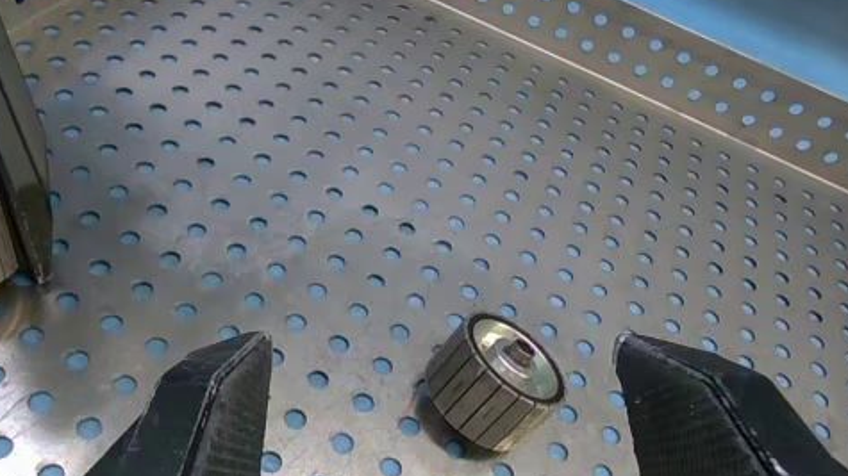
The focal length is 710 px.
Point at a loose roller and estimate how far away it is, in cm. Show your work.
Position in the image: (493, 382)
Opposite edges: (448, 340), (534, 426)
Size in pixels = sqrt((534 - 448)**2 + (426 - 340)**2) = 122 px
Actual size ~ 3.3 cm
Distance = focal length * actual size / size in pixels = 710 * 3.3 / 122 = 19.2 cm
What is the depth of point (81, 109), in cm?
24.7
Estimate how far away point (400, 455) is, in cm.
19.7
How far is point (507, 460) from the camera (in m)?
0.205
